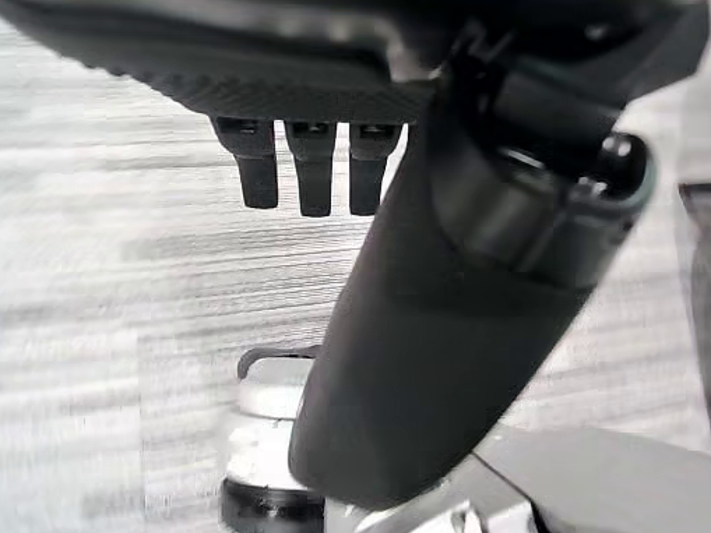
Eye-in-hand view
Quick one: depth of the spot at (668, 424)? 67 cm
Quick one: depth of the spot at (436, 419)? 7 cm
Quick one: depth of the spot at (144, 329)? 55 cm
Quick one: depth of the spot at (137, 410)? 53 cm
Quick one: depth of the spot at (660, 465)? 11 cm
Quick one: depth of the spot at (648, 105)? 77 cm
